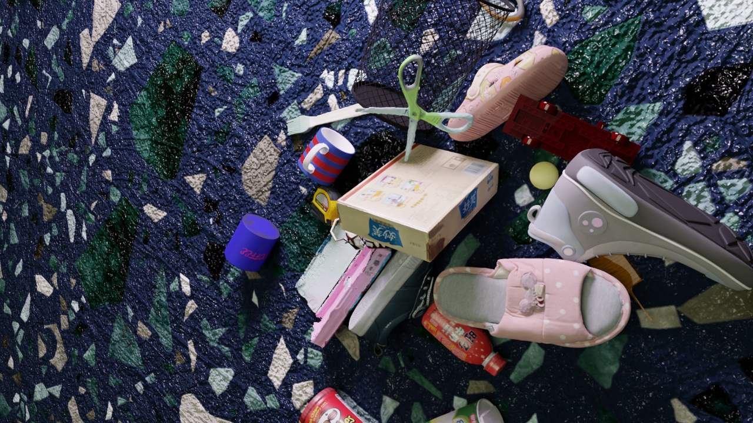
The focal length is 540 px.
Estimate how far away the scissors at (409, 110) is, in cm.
76.9
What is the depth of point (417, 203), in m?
0.767
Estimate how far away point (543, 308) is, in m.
0.697
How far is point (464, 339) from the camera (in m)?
0.802
